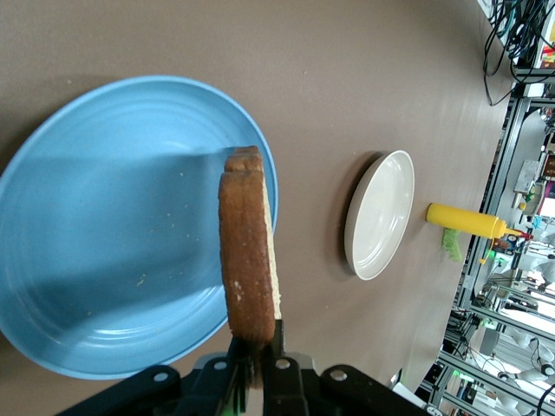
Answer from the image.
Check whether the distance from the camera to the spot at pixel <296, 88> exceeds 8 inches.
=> Yes.
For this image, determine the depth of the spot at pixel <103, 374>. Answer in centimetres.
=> From the lens, the spot at pixel <103, 374> is about 20.7 centimetres away.
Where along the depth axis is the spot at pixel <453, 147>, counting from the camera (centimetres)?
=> The z-distance from the camera to the spot at pixel <453, 147> is 79.9 centimetres.
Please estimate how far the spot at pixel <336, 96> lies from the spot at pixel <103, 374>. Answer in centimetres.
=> The real-world distance between the spot at pixel <336, 96> and the spot at pixel <103, 374> is approximately 33.1 centimetres.
